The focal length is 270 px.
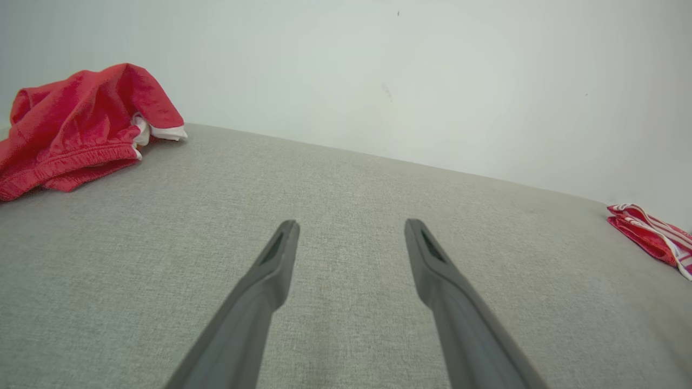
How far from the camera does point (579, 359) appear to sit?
7.46 inches

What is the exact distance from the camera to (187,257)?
0.641ft

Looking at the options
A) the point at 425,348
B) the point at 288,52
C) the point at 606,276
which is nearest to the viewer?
the point at 425,348

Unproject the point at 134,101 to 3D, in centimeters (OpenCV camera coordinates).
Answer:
(-22.7, -9.2, 27.9)

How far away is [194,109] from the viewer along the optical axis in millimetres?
660

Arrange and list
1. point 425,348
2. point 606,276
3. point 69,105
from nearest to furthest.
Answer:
point 425,348 → point 69,105 → point 606,276

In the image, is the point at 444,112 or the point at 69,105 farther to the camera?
the point at 444,112

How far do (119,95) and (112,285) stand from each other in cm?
19.5

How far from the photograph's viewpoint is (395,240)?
10.14 inches

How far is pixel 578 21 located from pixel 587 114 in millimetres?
261

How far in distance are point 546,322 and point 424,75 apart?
1.933ft

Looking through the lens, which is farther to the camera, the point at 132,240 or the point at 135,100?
the point at 135,100

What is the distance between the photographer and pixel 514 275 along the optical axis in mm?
251

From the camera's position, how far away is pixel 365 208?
0.294 m

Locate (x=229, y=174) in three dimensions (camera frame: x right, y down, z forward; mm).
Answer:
(-131, -14, 301)

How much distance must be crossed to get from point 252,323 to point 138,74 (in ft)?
1.014

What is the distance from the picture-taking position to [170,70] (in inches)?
24.12

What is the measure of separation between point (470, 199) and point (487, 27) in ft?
1.588

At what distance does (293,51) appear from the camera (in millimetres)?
608

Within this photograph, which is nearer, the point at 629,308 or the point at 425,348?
the point at 425,348

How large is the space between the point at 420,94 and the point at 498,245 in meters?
0.493

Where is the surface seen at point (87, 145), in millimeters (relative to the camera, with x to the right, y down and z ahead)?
(-232, -37, 230)

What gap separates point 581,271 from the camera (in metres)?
0.272
